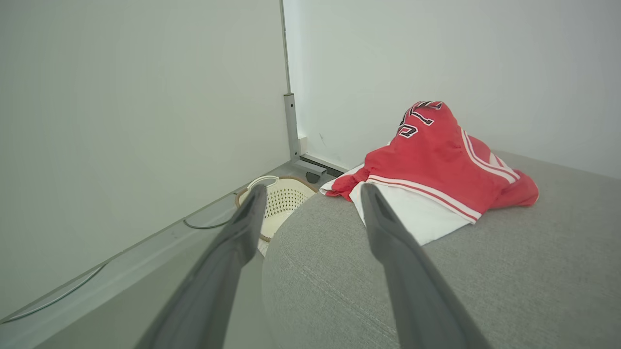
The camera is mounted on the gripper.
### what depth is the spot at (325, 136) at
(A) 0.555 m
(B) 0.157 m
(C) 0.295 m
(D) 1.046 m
D

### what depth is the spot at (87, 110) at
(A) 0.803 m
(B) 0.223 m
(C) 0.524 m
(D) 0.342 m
C

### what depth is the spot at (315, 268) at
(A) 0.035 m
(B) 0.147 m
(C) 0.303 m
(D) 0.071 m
C

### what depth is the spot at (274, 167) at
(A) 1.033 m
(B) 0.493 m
A

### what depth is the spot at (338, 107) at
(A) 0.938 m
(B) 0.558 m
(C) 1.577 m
A

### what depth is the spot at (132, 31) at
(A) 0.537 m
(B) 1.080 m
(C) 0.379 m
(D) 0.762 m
A

